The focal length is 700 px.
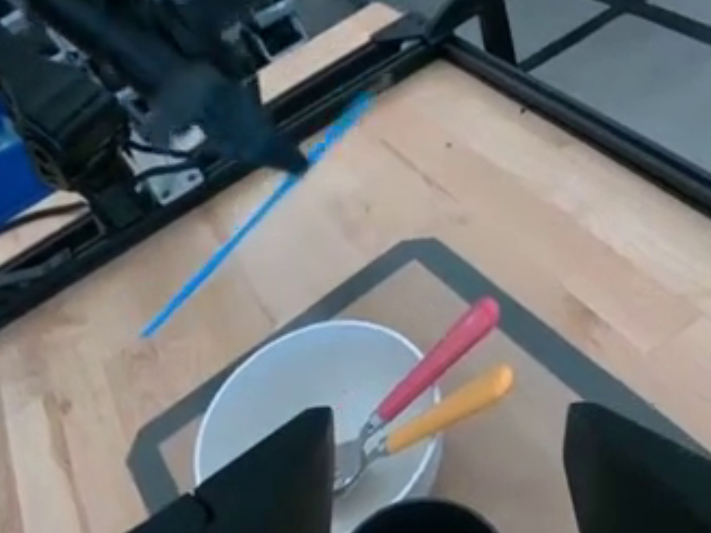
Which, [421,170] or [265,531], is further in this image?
[421,170]

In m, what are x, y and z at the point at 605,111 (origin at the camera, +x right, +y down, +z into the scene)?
(0.688, -0.423, 1.934)

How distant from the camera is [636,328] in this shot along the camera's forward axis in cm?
45.3

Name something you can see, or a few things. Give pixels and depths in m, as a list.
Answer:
- white bowl [278,395]: 0.456 m
- orange-handled utensil [460,401]: 0.341 m

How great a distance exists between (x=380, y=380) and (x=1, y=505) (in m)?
0.321

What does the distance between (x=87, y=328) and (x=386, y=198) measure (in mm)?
297

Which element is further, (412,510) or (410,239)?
(410,239)

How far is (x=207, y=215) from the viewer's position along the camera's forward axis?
27.73 inches

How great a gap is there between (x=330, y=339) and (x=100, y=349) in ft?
0.885

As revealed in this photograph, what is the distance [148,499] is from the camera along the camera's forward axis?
1.611 feet

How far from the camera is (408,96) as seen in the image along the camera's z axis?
729 millimetres

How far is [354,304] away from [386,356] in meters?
0.126

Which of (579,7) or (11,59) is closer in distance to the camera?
(11,59)

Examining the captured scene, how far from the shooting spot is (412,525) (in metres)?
0.285

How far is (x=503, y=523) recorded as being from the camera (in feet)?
1.294

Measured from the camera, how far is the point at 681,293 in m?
0.460

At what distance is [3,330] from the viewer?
0.688 m

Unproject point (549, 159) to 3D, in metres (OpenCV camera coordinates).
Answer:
(0.163, -0.089, 0.592)
